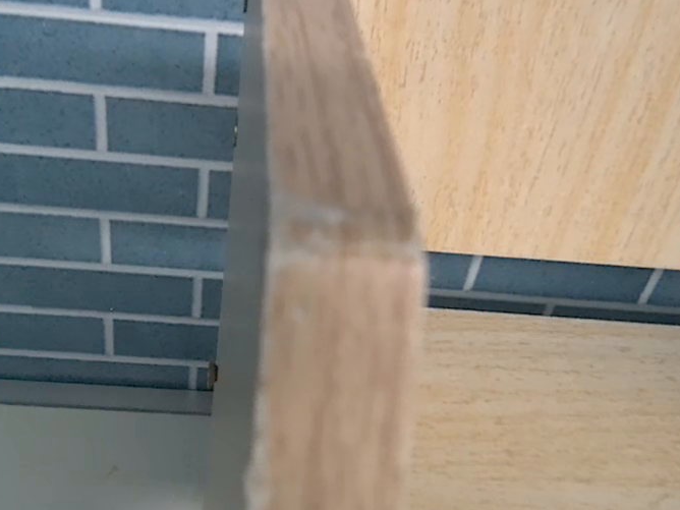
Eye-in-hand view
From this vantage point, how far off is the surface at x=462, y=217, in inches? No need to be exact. Approx. 7 in
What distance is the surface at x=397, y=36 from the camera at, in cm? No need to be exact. Approx. 23 cm
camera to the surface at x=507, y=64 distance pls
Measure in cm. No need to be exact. Approx. 24 cm
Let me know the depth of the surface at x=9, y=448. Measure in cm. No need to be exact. Approx. 44 cm
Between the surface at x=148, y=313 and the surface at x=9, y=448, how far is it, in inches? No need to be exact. Approx. 5 in
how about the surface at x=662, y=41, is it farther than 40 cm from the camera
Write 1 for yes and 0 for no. 0
